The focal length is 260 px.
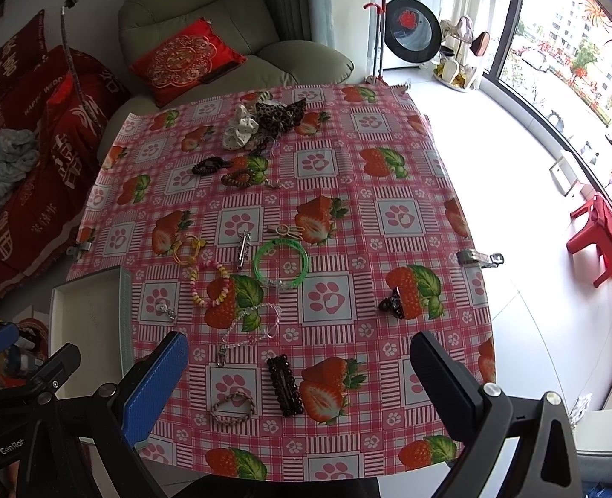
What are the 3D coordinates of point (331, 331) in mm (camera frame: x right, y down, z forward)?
(33, 105, 325)

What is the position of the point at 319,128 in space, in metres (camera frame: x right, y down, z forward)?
(0.030, -0.247, 0.500)

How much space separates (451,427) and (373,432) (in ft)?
0.85

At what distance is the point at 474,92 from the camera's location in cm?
159.4

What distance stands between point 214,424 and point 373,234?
353 mm

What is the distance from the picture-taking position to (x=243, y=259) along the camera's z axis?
0.37 meters

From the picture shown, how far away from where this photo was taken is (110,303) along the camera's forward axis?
0.35m

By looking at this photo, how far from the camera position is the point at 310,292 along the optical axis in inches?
13.80

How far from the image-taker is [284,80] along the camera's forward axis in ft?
2.48

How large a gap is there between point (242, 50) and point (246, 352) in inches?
50.92

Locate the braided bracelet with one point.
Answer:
(233, 408)

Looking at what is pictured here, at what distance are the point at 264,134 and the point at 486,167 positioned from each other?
136.6 centimetres

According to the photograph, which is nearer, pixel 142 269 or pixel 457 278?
pixel 457 278

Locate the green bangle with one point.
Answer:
(281,263)

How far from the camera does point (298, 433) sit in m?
0.27

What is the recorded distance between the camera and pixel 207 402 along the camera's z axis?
0.29m

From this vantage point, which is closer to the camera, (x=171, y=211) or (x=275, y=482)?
(x=275, y=482)

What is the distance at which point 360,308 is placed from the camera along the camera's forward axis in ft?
1.11

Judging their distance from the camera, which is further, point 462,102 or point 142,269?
point 462,102
